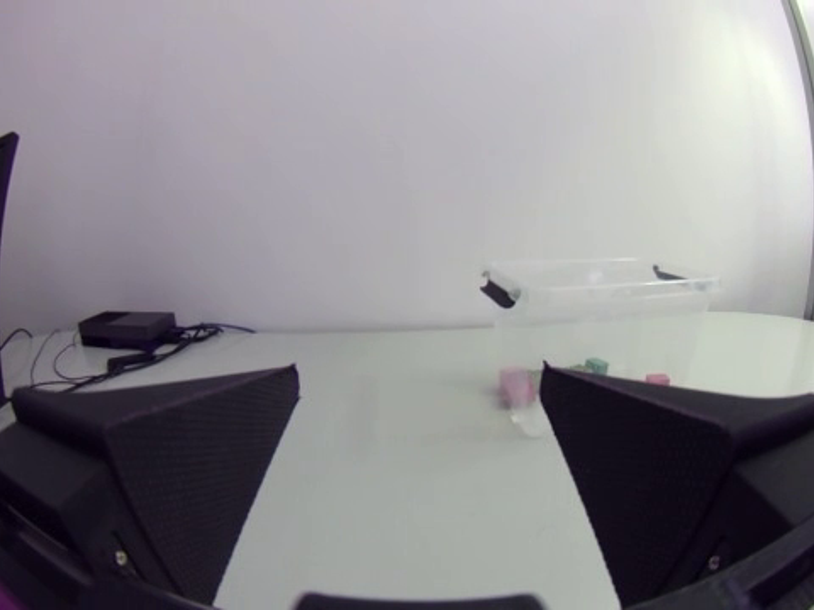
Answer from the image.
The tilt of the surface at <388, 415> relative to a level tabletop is 0°.
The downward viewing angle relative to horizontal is 14°.
